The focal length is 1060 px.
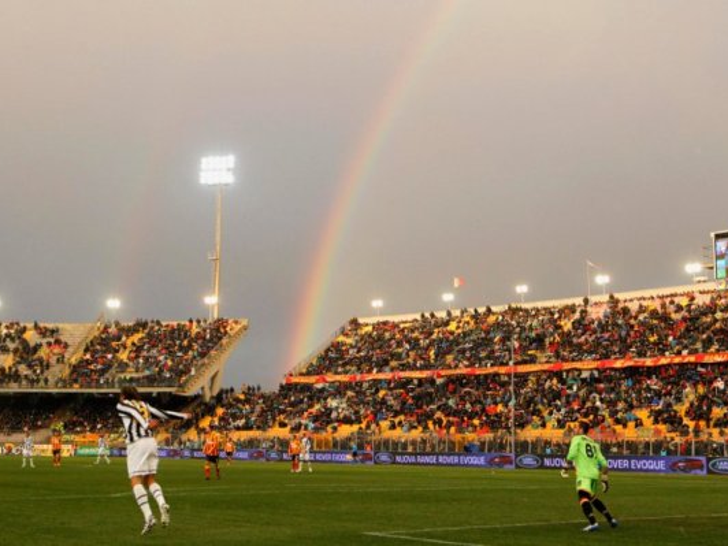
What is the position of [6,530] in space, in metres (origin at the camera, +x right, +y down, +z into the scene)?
(-6.24, 4.48, 18.55)

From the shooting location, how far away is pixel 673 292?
77.1 meters

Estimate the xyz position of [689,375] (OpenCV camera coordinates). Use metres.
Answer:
(19.41, 6.13, 63.45)

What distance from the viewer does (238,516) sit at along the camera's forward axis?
22.1m

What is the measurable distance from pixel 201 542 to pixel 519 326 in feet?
211

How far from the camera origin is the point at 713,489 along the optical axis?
3494 centimetres

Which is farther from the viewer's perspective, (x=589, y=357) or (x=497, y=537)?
(x=589, y=357)

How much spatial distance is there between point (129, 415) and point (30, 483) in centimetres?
1974

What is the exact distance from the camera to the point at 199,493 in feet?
99.1

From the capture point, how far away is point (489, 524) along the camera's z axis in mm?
20353

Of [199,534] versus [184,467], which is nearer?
[199,534]

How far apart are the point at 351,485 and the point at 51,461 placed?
3356 centimetres

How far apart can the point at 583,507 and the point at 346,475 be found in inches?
1040

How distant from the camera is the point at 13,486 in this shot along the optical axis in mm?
33873

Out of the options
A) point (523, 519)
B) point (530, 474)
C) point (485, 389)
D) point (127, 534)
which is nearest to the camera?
point (127, 534)

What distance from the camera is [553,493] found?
103 feet

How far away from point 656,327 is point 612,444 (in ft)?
58.4

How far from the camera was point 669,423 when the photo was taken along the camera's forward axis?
57.2m

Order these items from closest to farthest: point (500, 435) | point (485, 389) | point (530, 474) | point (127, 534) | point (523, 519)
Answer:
point (127, 534), point (523, 519), point (530, 474), point (500, 435), point (485, 389)

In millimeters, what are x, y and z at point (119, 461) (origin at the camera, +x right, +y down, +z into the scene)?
(-14814, 11454, 64538)

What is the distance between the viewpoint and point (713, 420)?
55953mm

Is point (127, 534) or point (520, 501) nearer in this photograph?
point (127, 534)

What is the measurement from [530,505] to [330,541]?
32.7 feet
